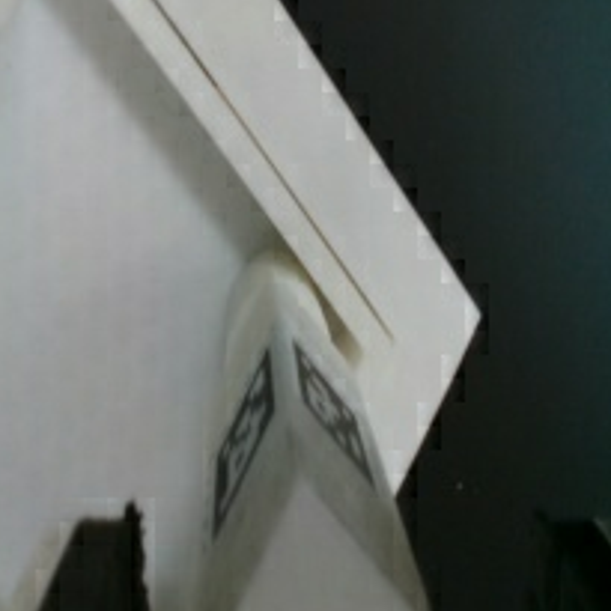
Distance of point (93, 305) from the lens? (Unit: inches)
6
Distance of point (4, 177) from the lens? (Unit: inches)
6
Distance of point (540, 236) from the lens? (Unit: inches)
7
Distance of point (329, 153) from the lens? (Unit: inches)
5
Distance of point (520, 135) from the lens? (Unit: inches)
7
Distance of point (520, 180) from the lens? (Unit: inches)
7
